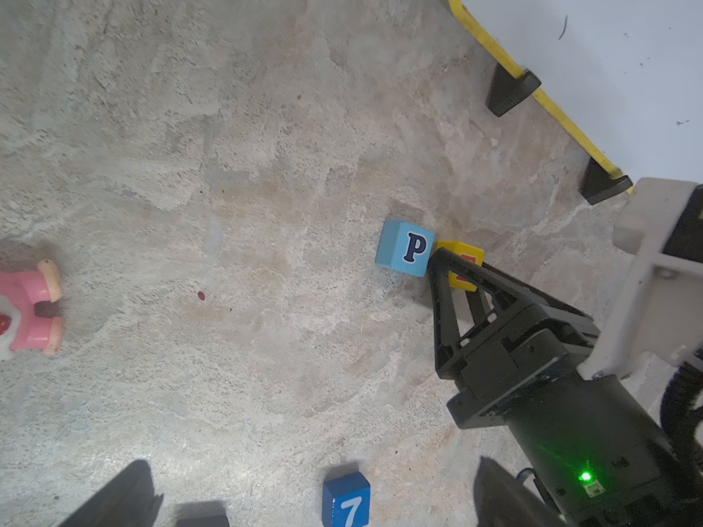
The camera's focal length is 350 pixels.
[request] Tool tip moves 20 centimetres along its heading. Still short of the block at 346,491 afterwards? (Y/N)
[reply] N
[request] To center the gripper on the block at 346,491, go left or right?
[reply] right
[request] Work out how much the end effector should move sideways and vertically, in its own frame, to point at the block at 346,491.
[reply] 2.0 centimetres to the right, then 13.4 centimetres down
